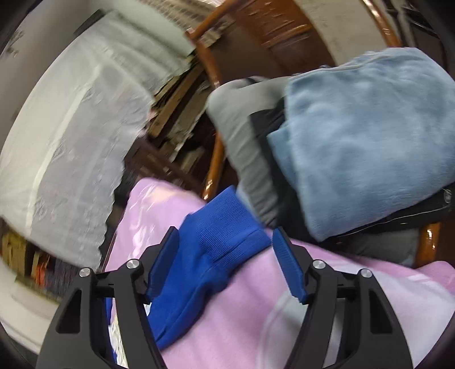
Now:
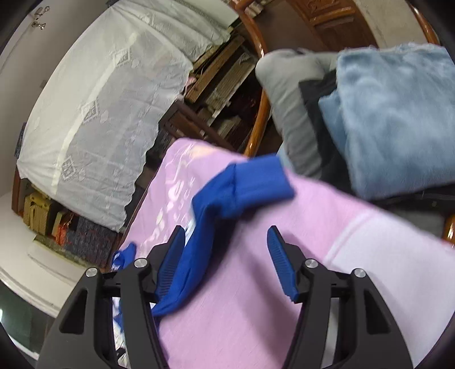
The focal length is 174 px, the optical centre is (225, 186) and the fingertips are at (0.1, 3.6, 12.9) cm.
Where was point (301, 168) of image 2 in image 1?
[259, 203]
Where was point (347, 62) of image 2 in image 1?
[297, 88]
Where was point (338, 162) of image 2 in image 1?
[293, 198]
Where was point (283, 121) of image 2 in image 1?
[236, 158]
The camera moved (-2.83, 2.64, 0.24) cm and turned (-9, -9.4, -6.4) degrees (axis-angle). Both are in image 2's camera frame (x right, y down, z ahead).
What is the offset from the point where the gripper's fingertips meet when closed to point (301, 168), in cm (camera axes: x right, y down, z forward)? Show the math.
Match in image 1: (259, 203)
Lens distortion: too large to triangulate
Depth ≈ 29.5 cm
Right of the camera ≈ 13.8 cm
Down from the camera ≈ -3.3 cm
From the fingertips = (right, down, depth) − fingertips = (13.8, -3.3, 29.5) − (0.1, 3.6, 12.9) = (13.7, -6.9, 16.6) cm
Would the fingertips close on that exact spot? no
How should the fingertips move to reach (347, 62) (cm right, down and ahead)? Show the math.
Match in image 1: (297, 88)
Lens distortion: too large to triangulate
Depth ≈ 13.9 cm
Right of the camera ≈ 15.9 cm
Down from the camera ≈ -16.1 cm
From the fingertips = (right, down, depth) − fingertips = (15.9, -16.1, 13.9) − (0.1, 3.6, 12.9) = (15.8, -19.7, 1.0) cm
Would the fingertips close on that exact spot? no
